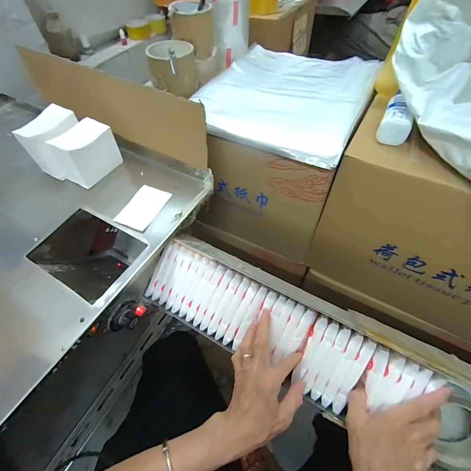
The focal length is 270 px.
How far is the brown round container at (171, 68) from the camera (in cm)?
58.7
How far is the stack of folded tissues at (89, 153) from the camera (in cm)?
54.3
